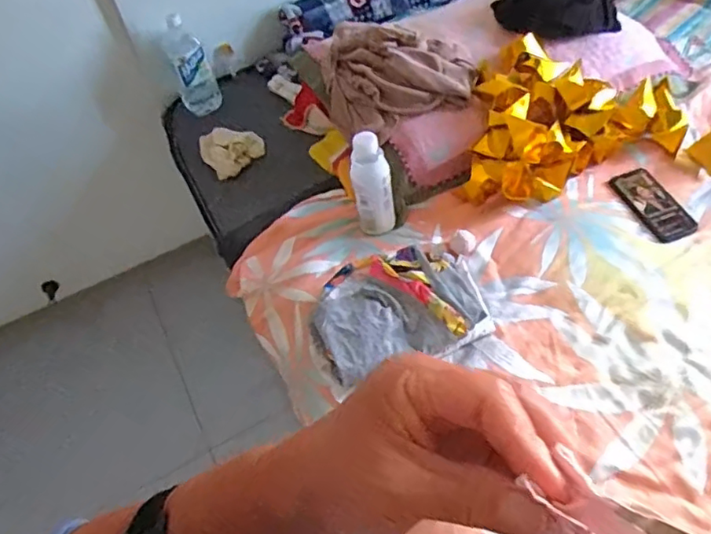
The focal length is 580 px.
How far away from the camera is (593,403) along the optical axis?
2.671ft

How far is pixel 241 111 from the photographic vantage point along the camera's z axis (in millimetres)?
1283

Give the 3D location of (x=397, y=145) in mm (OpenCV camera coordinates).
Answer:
(72, -210, 1010)

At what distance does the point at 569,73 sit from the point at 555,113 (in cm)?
7.1

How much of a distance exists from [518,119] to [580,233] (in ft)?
0.704

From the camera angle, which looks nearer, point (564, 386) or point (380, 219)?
point (564, 386)

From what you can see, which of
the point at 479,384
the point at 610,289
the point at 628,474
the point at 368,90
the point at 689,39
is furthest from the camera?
the point at 689,39

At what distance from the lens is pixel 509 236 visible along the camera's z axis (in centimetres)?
98.6

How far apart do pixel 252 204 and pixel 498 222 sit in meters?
0.469

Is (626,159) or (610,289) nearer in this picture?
(610,289)

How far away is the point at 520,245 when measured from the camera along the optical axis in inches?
38.37

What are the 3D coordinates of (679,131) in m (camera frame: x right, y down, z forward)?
(0.566, -0.236, 1.022)

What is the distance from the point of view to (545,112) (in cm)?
103.3

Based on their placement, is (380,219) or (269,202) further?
(269,202)

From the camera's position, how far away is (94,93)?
1130 millimetres

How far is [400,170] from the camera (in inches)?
39.92

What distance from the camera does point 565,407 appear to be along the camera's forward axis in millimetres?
810

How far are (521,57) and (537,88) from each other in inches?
2.76

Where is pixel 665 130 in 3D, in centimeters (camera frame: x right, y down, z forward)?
(54.7, -24.0, 103.1)

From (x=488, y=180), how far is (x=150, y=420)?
722mm

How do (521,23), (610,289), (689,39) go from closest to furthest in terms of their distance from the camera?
(610,289), (521,23), (689,39)

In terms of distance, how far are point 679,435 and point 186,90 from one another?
104.6 centimetres

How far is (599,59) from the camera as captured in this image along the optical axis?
1100 mm
